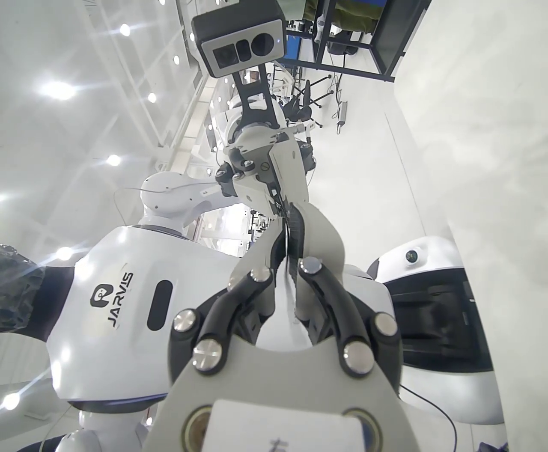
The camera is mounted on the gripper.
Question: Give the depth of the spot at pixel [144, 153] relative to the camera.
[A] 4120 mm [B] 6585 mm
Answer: [A]

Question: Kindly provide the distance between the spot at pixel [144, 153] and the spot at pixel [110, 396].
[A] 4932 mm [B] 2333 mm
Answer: [A]

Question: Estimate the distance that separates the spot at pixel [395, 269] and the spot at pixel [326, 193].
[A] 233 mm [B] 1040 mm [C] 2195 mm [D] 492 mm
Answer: [C]

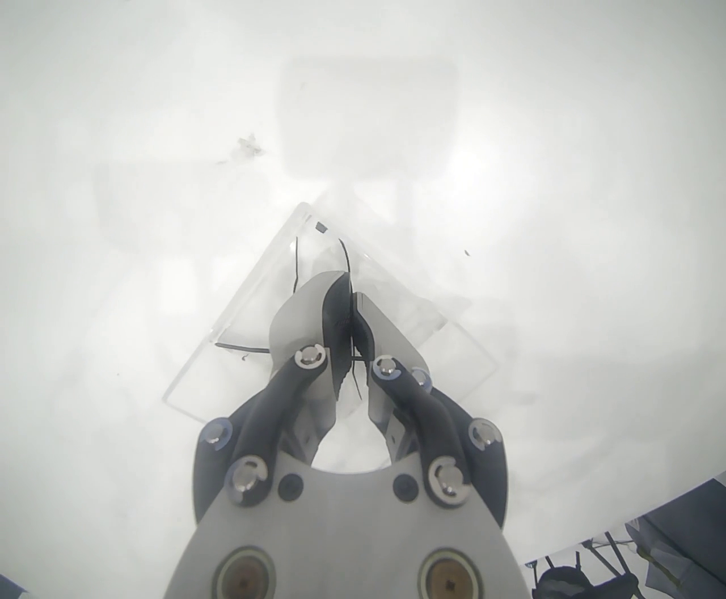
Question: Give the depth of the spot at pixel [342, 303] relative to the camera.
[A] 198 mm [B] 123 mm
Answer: [B]

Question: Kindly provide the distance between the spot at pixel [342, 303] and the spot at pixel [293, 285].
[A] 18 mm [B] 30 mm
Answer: [B]

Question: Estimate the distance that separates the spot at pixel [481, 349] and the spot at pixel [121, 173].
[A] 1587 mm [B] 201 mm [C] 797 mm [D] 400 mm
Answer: [B]

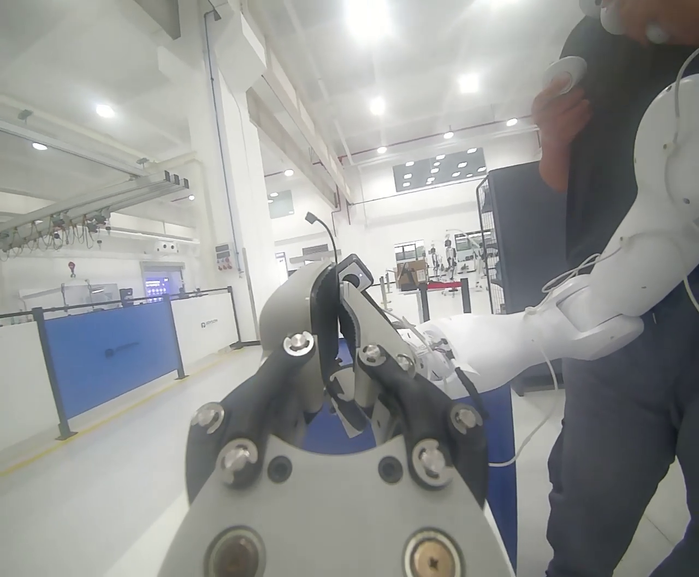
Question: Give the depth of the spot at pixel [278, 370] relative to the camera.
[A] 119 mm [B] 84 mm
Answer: [B]

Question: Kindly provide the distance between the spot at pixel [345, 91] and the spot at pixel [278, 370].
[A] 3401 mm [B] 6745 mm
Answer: [B]

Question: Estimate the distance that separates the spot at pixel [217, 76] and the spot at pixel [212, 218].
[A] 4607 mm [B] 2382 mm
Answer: [B]

